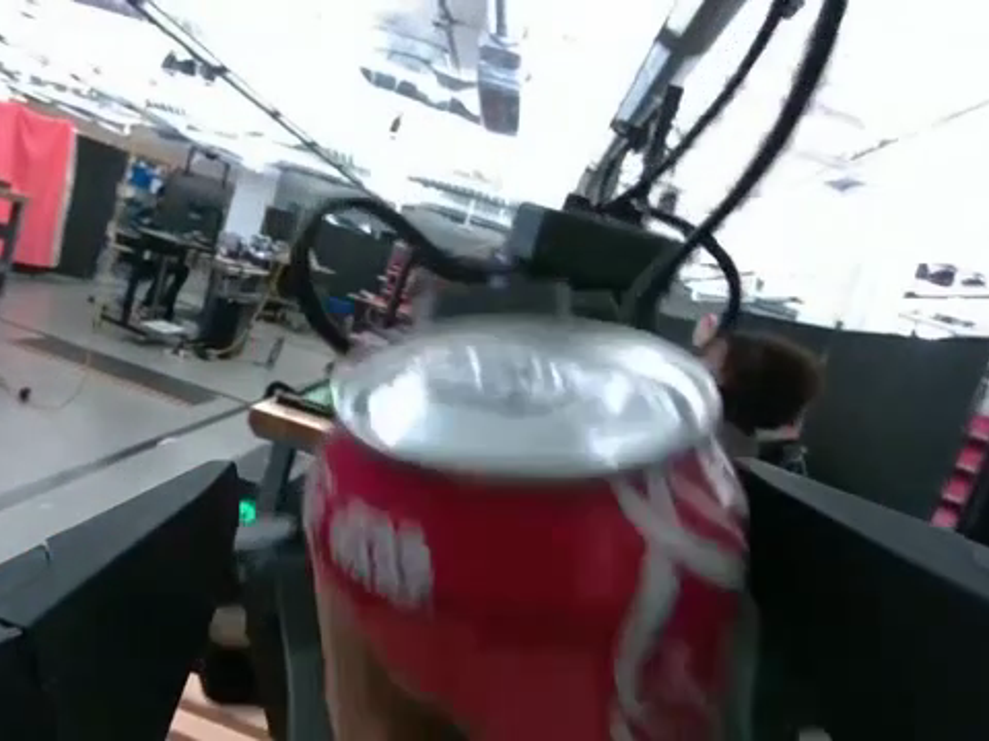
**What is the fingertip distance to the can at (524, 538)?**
Around 0.030 m.

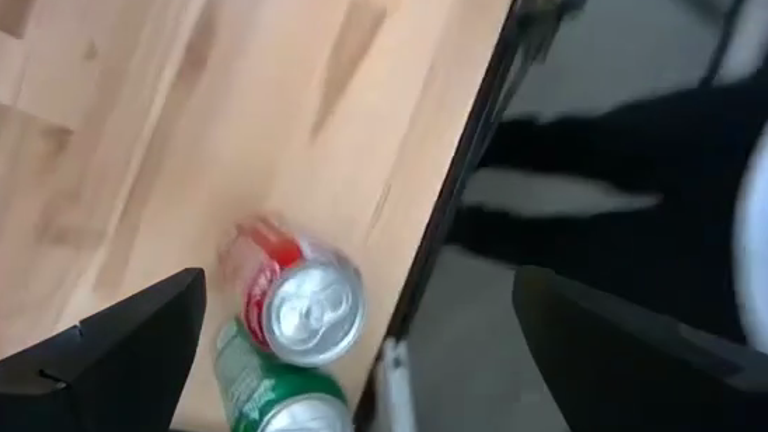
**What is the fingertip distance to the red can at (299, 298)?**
Around 0.111 m.

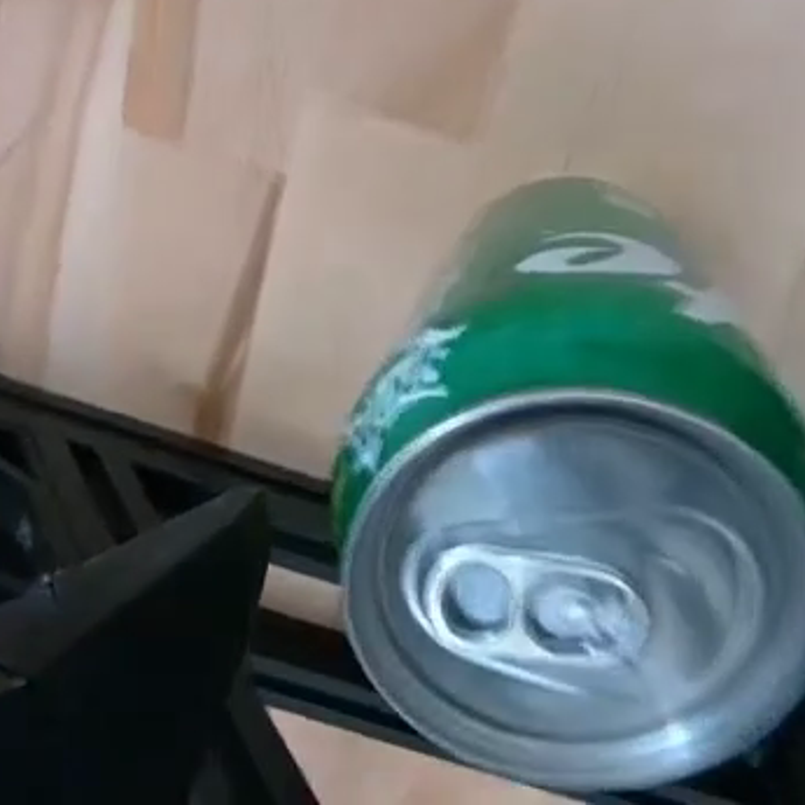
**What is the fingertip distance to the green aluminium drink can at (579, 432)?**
Around 0.034 m.

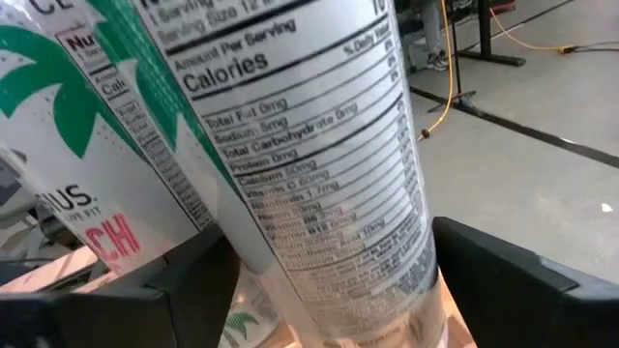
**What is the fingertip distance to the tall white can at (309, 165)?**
Around 0.051 m.

